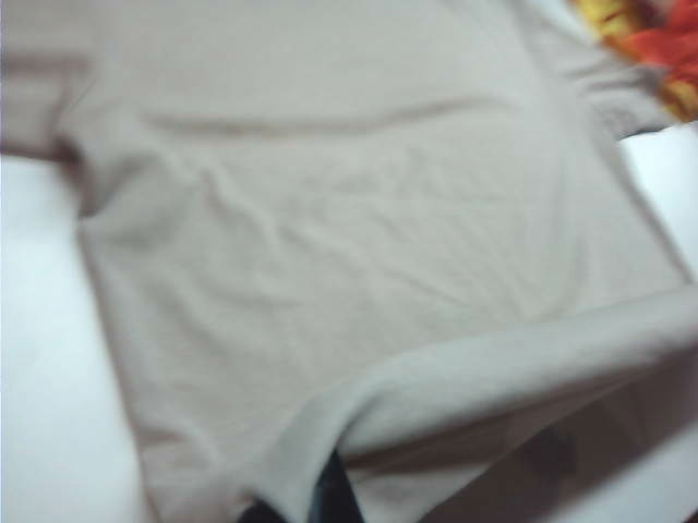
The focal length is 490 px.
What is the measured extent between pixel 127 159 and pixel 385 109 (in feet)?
0.65

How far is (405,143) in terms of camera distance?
0.37 metres

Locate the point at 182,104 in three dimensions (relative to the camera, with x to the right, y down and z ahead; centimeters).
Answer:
(-10.0, -9.1, 28.4)

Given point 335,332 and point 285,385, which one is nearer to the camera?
point 285,385

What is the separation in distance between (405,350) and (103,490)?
0.525ft

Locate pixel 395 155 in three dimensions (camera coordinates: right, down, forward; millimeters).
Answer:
(27, -78, 358)

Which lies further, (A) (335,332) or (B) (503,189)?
(B) (503,189)

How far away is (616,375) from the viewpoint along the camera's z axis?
22.9 centimetres

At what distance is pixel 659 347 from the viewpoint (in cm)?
24.1

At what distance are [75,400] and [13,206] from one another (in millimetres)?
92

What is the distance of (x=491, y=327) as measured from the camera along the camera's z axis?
0.33 metres

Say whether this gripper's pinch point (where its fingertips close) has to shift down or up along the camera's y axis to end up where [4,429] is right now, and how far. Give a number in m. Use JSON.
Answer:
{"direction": "down", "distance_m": 0.024}

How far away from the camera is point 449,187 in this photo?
1.215ft

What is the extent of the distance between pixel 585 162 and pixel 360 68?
0.25 metres

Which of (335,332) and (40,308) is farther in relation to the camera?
(335,332)

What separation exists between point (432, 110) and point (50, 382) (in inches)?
12.79

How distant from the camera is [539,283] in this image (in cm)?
37.0

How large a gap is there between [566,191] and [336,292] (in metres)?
0.28

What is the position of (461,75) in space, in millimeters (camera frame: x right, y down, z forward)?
(94, -170, 450)

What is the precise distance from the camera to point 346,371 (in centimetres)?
26.0

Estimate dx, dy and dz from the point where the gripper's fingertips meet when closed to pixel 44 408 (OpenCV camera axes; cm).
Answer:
(-11.1, 1.8, 9.6)

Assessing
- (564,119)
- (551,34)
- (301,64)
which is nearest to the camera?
(301,64)

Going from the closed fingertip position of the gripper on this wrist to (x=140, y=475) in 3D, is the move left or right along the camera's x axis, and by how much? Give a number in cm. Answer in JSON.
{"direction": "left", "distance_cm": 7.7}

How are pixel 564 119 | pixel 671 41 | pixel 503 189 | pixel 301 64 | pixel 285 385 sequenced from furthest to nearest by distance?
pixel 671 41
pixel 564 119
pixel 503 189
pixel 301 64
pixel 285 385

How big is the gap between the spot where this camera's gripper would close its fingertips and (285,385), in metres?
0.15

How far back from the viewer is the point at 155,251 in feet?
0.78

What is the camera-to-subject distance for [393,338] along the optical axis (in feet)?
0.93
